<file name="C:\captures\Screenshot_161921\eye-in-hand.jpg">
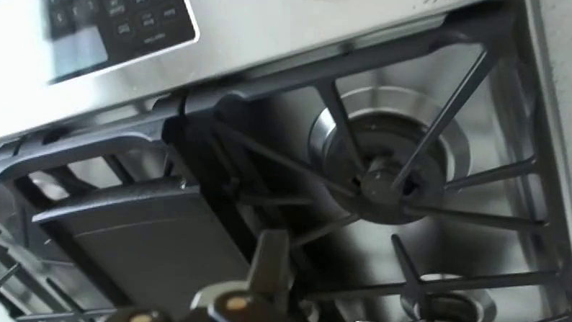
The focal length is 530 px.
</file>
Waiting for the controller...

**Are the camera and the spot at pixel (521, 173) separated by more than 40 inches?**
no

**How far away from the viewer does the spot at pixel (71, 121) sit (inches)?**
20.9 inches

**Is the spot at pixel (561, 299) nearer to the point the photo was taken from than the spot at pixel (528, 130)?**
no

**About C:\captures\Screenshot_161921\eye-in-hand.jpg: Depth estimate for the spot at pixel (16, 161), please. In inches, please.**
20.9 inches

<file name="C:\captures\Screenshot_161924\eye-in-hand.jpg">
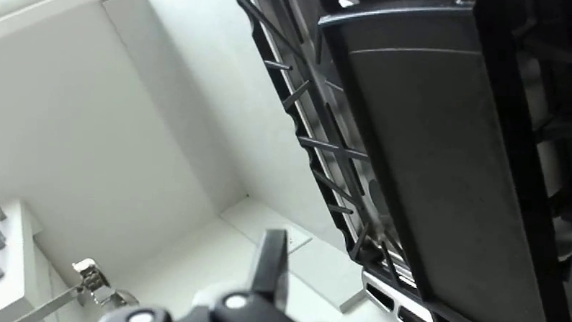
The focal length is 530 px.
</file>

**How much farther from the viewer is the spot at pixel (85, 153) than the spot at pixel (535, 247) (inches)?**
38.3 inches

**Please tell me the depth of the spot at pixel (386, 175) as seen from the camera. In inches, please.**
23.5 inches

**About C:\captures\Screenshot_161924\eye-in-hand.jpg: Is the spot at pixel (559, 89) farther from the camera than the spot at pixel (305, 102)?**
no

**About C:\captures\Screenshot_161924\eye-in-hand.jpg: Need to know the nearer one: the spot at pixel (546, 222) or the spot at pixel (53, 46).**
the spot at pixel (546, 222)

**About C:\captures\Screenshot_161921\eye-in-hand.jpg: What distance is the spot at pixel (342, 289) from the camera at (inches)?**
22.0 inches

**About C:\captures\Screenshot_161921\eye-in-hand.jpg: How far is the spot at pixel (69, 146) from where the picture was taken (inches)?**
19.7 inches

